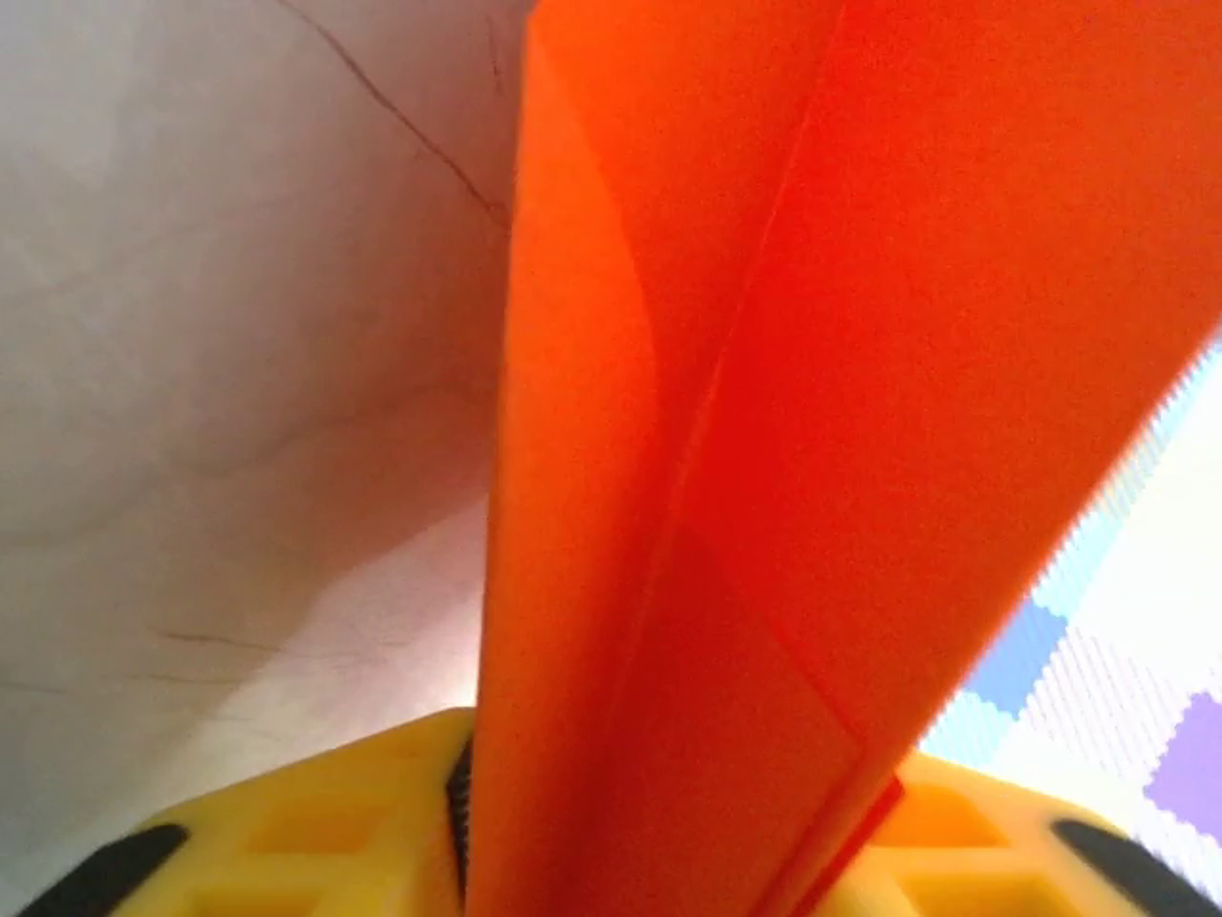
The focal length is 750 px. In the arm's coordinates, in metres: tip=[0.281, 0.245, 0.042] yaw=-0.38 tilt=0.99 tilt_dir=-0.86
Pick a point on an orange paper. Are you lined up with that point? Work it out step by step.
Orange paper: pixel (718, 428)
Going straight down, the gripper lands at: (443, 621)
Error right in the picture ~ 0.012 m
Error up in the picture ~ 0.049 m
Picture right, in the arm's axes = (cos(yaw), sin(yaw)) = (cos(-0.38), sin(-0.38)) = (0.929, -0.371)
Picture up, in the arm's axes = (-sin(yaw), cos(yaw)) = (0.371, 0.929)
Move = error right * picture right + error up * picture up = 0.012 * (0.929, -0.371) + 0.049 * (0.371, 0.929) = (0.029, 0.041) m
Target = tip + move = (0.281, 0.245) + (0.029, 0.041) = (0.310, 0.286) m
Distance to move = sqrt(0.029**2 + 0.041**2) = 0.050 m
Lined up (within 0.02 m)? 0.050 >= 0.02, so no
